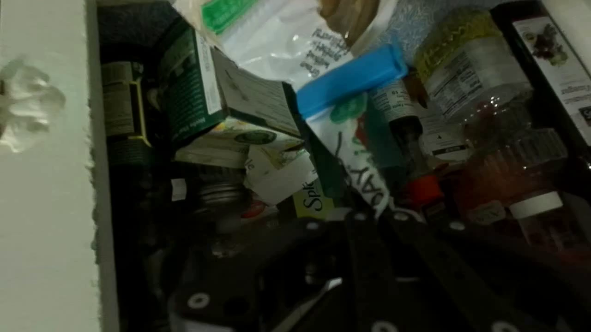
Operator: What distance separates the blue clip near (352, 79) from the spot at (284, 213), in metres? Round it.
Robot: 0.31 metres
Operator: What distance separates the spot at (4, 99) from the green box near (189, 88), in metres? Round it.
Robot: 0.10 metres
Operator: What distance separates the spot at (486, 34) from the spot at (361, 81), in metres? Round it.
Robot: 0.27 metres
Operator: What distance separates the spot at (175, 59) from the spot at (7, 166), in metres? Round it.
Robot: 0.13 metres
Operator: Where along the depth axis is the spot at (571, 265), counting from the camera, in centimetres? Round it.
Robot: Around 10 centimetres.
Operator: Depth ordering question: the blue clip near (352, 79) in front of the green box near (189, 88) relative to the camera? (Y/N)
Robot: Y
